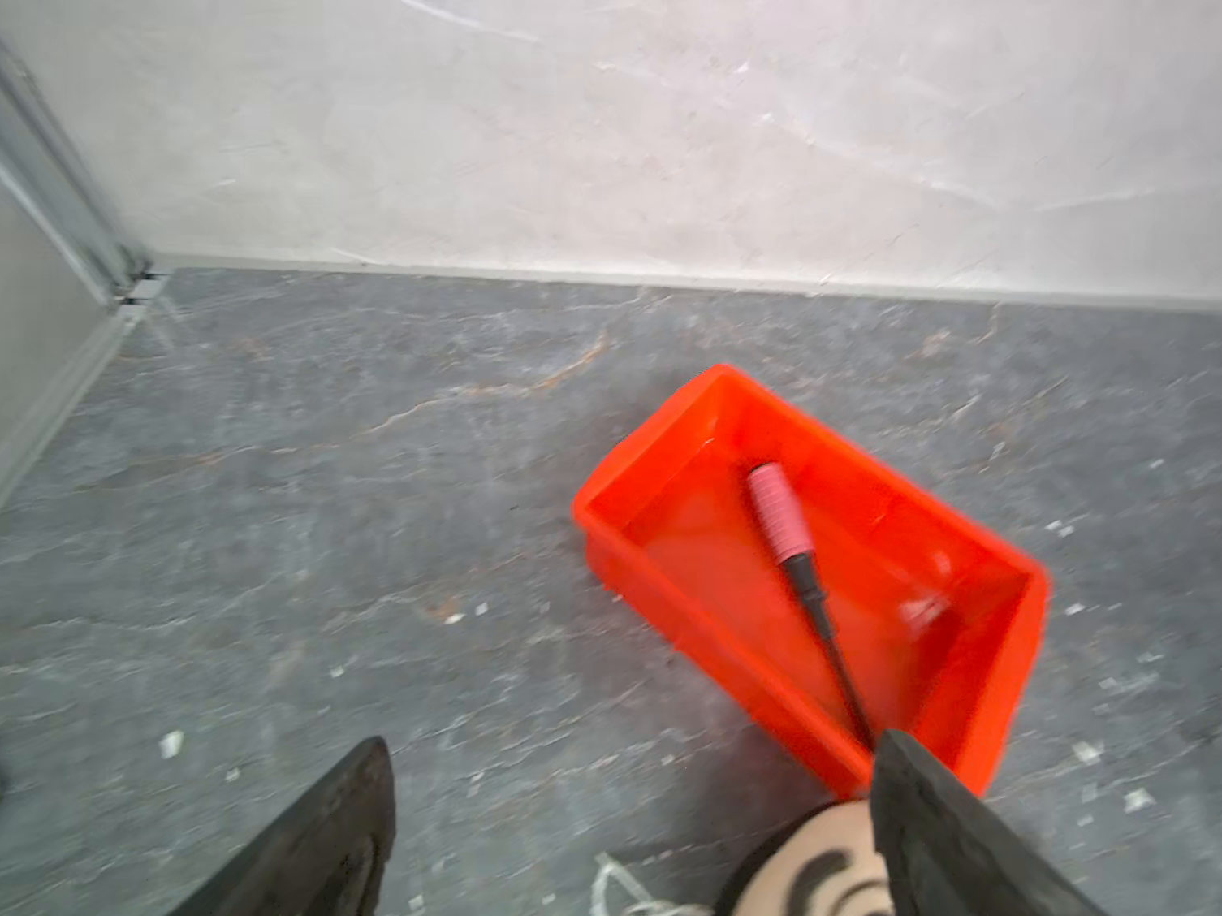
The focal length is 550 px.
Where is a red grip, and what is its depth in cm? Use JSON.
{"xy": [778, 509], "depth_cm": 31.1}
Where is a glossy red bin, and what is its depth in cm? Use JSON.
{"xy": [935, 590], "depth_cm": 30.3}
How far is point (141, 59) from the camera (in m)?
0.378
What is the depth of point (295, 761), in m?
0.248
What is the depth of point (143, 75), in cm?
38.4
